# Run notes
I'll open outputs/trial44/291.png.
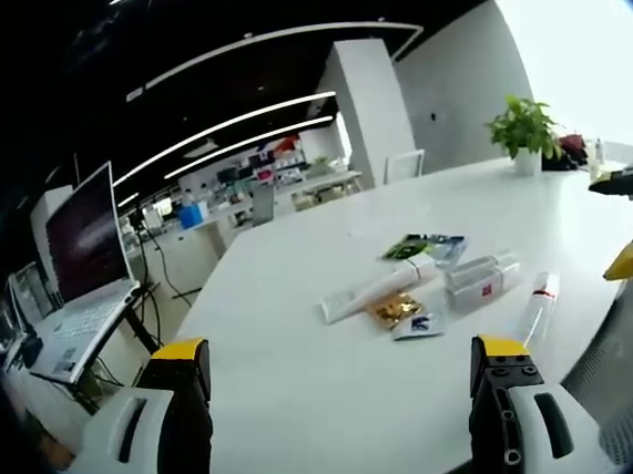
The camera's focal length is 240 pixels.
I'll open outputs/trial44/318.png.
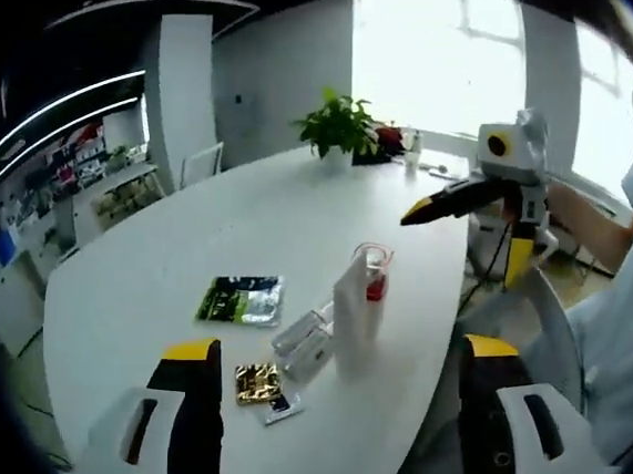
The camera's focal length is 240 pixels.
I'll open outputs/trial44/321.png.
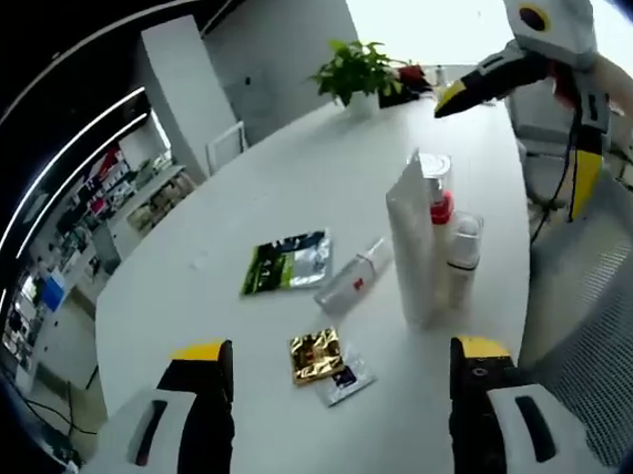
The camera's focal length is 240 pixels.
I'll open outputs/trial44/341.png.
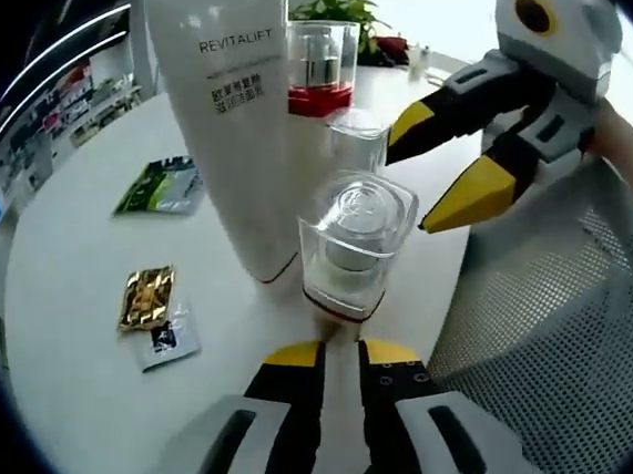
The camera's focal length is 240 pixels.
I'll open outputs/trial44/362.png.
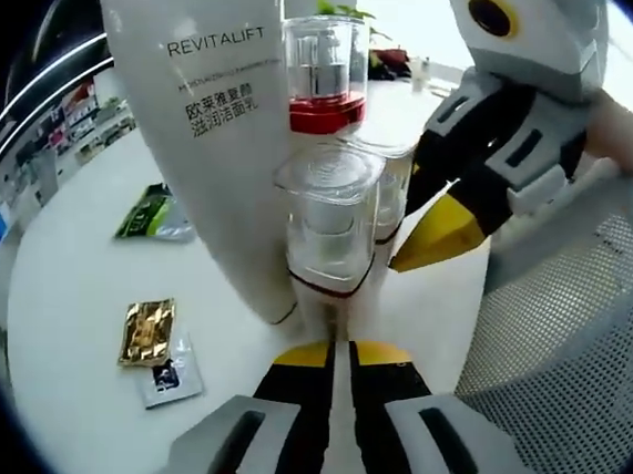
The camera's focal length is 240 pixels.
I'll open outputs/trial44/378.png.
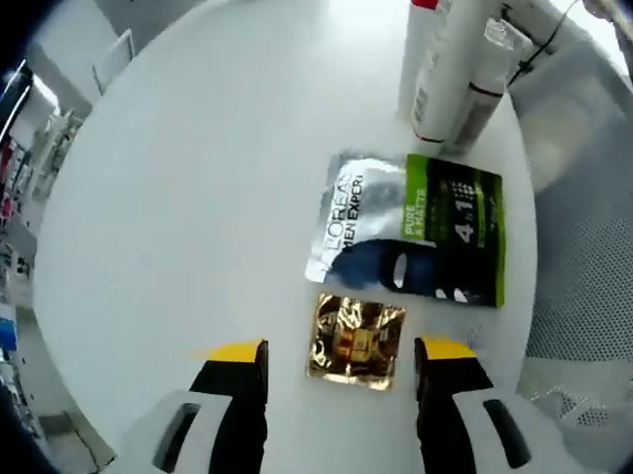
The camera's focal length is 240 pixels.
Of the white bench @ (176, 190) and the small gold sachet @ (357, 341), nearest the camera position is the small gold sachet.
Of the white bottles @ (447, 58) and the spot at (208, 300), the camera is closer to the white bottles @ (447, 58).
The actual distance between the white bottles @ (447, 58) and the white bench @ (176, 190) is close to 258 mm.
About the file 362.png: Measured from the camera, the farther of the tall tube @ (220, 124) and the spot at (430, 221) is the spot at (430, 221).
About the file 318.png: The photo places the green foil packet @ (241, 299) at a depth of 401 mm.
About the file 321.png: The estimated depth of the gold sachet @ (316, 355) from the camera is 246 mm.
